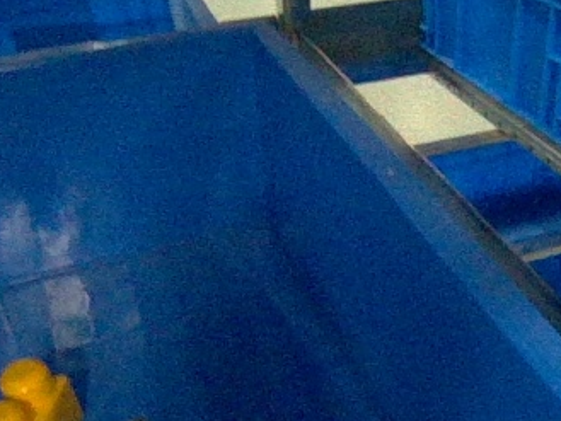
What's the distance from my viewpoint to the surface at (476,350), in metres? 0.258m.
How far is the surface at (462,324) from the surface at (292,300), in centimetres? 26.3cm.
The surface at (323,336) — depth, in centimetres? 48.4cm.
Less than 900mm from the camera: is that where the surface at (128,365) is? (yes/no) Yes.
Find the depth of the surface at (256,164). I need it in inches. 22.9in.
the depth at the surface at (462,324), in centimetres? 26.6cm.
